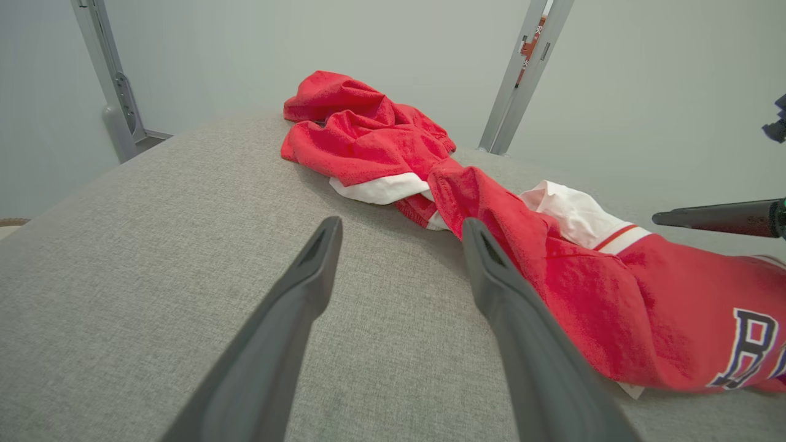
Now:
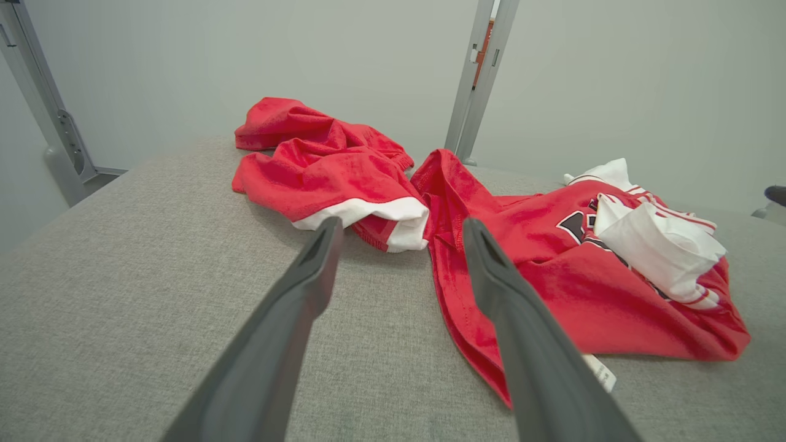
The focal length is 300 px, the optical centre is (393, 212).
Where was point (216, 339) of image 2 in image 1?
[263, 288]
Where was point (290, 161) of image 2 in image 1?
[342, 131]
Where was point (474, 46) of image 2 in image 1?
[524, 38]
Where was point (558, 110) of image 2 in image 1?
[605, 112]
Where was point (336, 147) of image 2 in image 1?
[386, 122]
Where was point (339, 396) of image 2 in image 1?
[376, 354]
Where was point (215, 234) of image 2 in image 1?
[264, 195]
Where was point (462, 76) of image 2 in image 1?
[508, 69]
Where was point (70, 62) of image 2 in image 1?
[130, 28]
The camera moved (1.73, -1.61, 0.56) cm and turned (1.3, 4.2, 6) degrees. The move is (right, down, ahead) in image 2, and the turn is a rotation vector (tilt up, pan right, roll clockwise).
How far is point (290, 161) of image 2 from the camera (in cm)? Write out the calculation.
In image 1: (342, 131)
Lens distortion: small
With the camera's turn undone = (342, 131) rotated by (-1.3, -4.2, -6) degrees = (311, 144)
Shift in x = 311 - 290 = 21 px
Pixels from centre = 311 - 393 = -82 px
Depth = (focal length * move right - pixels from centre * move ahead) / shift = (300 * 1.73 - (-82) * 0.56) / 21 = (519 - (-45.92)) / 21 = 564.92 / 21 = 26.9 cm
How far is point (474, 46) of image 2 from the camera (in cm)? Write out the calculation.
In image 1: (524, 38)
Lens distortion: small
With the camera's turn undone = (524, 38) rotated by (-1.3, -4.2, -6) degrees = (480, 40)
Shift in x = 480 - 474 = 6 px, too small to triangulate
Depth by eye ≈ 64.6 cm
